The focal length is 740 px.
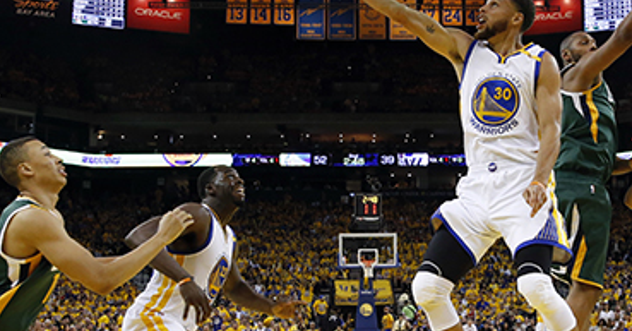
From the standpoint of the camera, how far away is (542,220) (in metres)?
3.92

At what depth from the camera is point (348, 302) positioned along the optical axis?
2437 centimetres

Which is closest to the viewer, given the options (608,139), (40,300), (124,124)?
(40,300)

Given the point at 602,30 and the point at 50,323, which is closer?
the point at 50,323

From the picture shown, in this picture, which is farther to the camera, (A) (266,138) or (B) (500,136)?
(A) (266,138)

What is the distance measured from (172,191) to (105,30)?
8.22 m

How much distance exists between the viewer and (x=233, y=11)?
32.9m

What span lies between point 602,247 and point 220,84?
111 feet

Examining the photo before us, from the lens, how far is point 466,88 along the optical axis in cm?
426

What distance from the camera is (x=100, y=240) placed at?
32.5 m

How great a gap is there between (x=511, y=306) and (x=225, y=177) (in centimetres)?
2171

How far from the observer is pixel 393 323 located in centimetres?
2293

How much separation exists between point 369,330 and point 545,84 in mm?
19342

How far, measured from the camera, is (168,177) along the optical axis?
1462 inches

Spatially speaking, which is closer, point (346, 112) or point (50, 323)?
point (50, 323)

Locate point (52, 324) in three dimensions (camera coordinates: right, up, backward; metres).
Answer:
(-6.59, -4.01, -19.18)

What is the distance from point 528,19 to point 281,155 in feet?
97.1

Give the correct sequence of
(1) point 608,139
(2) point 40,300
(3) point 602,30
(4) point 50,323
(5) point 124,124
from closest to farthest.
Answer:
1. (2) point 40,300
2. (1) point 608,139
3. (4) point 50,323
4. (3) point 602,30
5. (5) point 124,124

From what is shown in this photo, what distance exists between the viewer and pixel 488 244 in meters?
4.06

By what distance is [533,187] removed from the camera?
366cm

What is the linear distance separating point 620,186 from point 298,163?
16.3m

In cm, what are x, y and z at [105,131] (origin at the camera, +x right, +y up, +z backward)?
(-1030, 167, -3751)

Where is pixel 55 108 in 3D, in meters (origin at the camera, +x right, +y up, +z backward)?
(-11.52, 2.50, -34.14)
